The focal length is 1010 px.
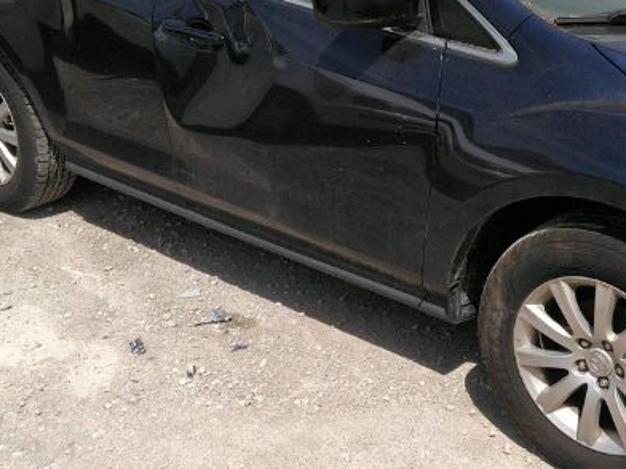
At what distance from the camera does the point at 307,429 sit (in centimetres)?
311

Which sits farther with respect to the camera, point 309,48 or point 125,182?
point 125,182

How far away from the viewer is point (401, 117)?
2.82 metres

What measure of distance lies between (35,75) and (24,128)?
282mm

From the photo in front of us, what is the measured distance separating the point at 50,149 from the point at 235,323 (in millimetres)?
1167

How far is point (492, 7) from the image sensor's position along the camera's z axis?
2.66 meters

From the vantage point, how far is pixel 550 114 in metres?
2.52

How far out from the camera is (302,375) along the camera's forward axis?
337 centimetres

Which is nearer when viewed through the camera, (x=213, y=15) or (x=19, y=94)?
(x=213, y=15)

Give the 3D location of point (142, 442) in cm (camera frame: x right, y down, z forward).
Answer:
(-49, 60, 312)

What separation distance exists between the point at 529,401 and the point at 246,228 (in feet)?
3.83

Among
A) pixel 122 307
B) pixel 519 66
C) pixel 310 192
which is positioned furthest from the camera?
pixel 122 307

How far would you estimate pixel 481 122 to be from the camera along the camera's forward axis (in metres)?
2.64

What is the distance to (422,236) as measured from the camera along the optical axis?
289 centimetres

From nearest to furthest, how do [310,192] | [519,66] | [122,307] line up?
[519,66] → [310,192] → [122,307]

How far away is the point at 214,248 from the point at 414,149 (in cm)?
161

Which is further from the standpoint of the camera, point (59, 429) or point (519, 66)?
point (59, 429)

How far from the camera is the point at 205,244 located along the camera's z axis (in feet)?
14.0

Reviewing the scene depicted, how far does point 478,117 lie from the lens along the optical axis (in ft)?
8.70

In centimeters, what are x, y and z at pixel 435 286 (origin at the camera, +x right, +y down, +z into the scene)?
(35, 15, 293)

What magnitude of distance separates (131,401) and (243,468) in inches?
20.6

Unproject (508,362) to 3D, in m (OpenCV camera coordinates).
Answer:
(0.54, 0.35, 2.80)

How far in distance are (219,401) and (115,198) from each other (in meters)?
1.73
